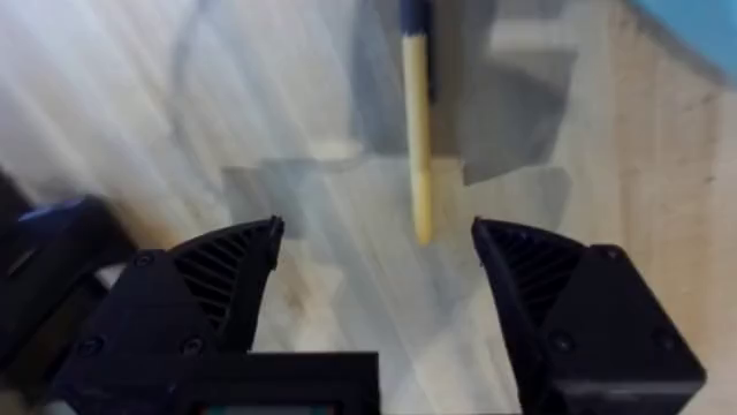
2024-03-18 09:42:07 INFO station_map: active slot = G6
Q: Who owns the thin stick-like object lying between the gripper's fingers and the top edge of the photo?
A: The photo can't tell us who owns it.
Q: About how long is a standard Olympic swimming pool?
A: 50 metres
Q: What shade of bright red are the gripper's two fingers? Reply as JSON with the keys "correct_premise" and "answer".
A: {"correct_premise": false, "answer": "The gripper's fingers are black, not bright red."}
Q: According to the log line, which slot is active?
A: The active slot is G6.
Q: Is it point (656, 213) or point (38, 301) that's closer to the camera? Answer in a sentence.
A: Point (38, 301) is closer to the camera.
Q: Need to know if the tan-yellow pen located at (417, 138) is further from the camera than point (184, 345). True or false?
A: true
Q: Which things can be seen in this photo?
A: In view are two black gripper fingers, a thin yellowish stick-like object with a dark end, a pale wood-look surface, part of a blue object in a corner and a blurry dark object at the left.
